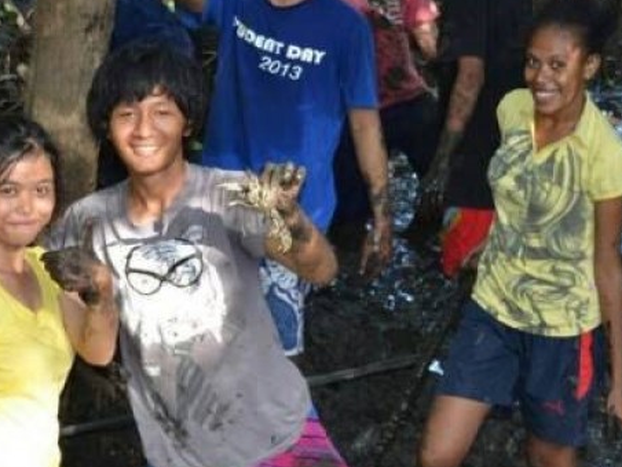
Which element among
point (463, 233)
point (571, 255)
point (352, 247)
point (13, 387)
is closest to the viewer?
point (13, 387)

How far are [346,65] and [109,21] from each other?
2.01ft

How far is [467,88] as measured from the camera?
4.94 m

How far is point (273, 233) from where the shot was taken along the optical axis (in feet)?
10.7

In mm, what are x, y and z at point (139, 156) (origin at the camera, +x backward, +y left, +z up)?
(-3322, 331, 149)

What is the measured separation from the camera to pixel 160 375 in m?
3.44

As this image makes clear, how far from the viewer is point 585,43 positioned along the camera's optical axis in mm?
3832

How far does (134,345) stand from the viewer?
3.46 meters

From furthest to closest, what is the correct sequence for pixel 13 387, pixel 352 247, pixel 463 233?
pixel 352 247, pixel 463 233, pixel 13 387

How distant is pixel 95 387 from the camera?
466 cm

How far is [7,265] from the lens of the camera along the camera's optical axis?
11.0 ft

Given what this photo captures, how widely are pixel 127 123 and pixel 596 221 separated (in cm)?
116

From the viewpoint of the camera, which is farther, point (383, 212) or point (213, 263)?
point (383, 212)

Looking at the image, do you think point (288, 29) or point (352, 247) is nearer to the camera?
point (288, 29)

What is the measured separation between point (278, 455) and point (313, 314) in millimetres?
2140

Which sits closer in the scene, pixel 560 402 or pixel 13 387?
pixel 13 387

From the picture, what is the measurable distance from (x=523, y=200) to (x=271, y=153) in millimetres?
714

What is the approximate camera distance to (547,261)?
12.9 feet

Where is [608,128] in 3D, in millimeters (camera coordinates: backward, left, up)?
(-3876, -675, 237)

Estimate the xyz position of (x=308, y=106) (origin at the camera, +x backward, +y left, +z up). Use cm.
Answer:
(-427, 1, 32)

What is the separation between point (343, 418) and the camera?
506 cm

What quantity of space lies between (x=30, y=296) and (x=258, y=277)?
0.46m

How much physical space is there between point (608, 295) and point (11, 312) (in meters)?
1.40
